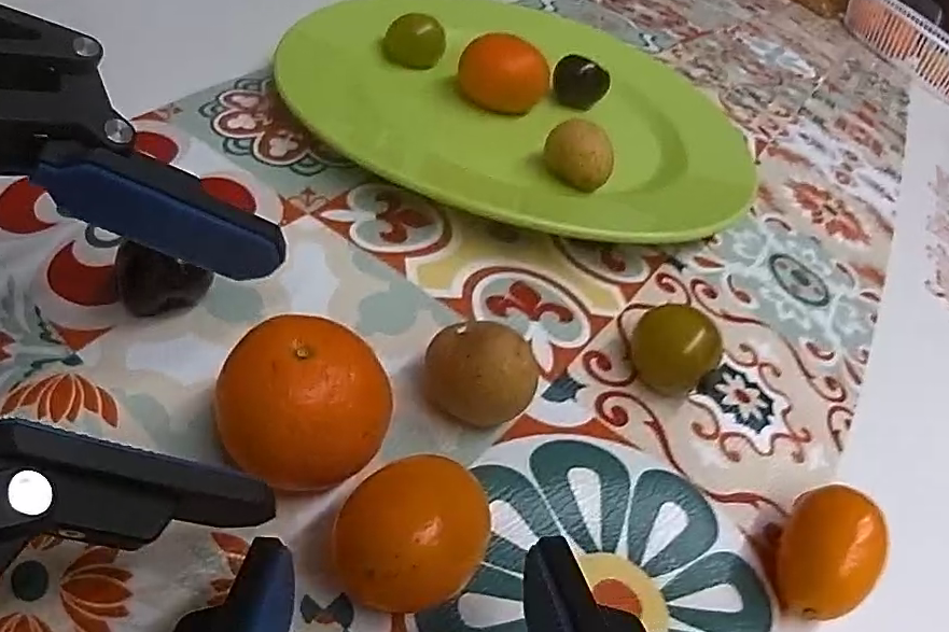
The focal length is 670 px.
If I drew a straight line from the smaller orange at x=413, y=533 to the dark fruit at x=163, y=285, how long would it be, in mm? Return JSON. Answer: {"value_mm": 98}
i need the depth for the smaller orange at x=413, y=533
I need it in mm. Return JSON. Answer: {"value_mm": 124}
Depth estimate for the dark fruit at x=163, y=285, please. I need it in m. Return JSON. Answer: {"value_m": 0.171}
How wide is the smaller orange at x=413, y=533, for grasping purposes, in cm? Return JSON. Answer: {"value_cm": 3.0}
